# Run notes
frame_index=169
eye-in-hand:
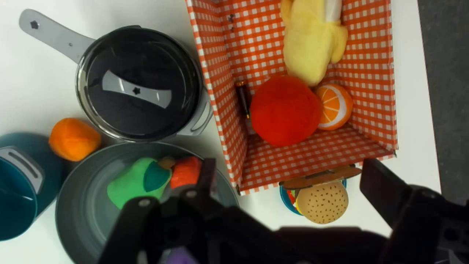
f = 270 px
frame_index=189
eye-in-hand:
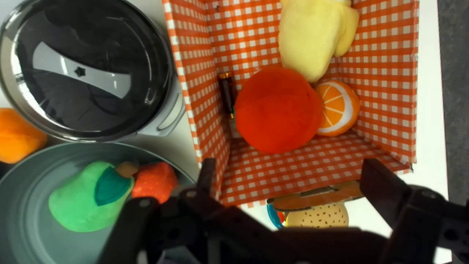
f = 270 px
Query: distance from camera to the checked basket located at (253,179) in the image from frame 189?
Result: That's 25.2 cm.
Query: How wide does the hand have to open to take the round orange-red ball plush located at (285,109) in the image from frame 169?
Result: About 7.9 cm across.
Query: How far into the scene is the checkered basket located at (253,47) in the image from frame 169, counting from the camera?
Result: I'd say 33.8 cm.
